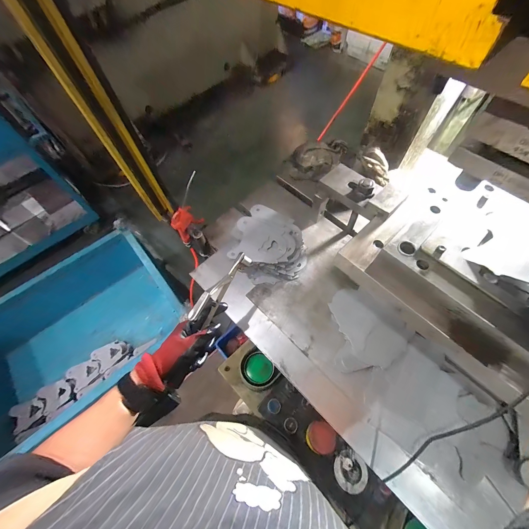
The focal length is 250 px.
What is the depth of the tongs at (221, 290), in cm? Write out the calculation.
Endpoints: (246, 256), (194, 324)
Physical size ~ 16.2 cm
Apparent size = sqrt((246 - 194)**2 + (324 - 256)**2) = 86 px
Distance = focal length * physical size / apparent size = 250 * 16.2 / 86 = 47.1 cm
